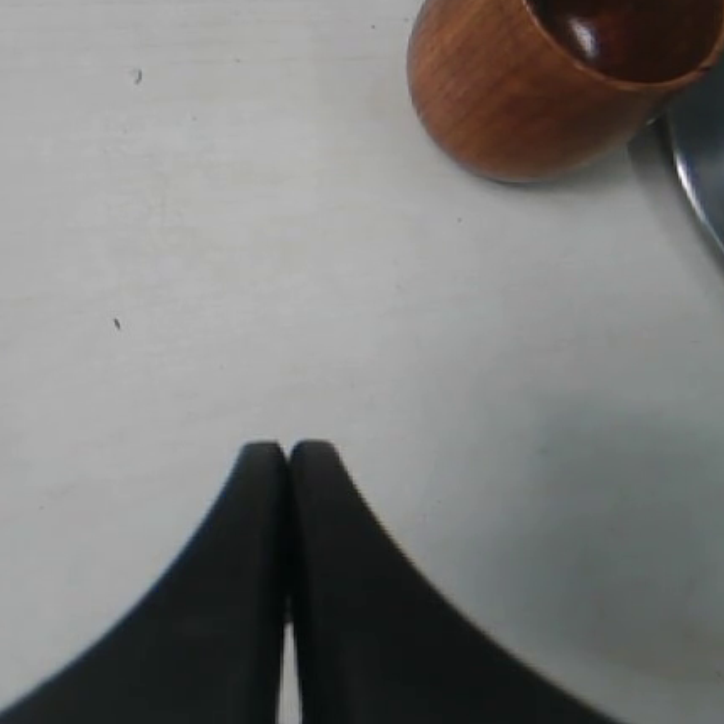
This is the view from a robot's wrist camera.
Question: Per the end effector's camera, does it need to go up or down to point at the cup at x=540, y=68?
Answer: up

Question: How far must I push the gripper forward so the fingertips line up with the cup at x=540, y=68 (cm)?
Answer: 11.7

Question: Sideways move to line up with the cup at x=540, y=68, please. Report lengths in cm. Positive means right.
Answer: 6.5

